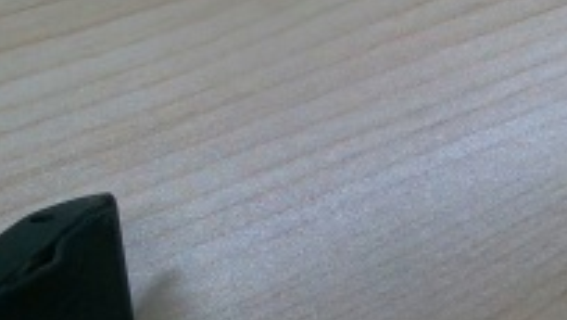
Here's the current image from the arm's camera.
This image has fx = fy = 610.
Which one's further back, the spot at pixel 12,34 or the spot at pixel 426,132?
The spot at pixel 12,34.

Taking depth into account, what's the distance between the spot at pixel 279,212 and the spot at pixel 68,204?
1.4 inches.

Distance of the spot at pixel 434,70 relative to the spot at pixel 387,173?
1.0 inches.

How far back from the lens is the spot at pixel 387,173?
4.2 inches.

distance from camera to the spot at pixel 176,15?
5.1 inches.

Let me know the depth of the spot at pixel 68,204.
3.3 inches.

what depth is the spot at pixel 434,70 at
4.6 inches.

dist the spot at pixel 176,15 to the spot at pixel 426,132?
2.3 inches.

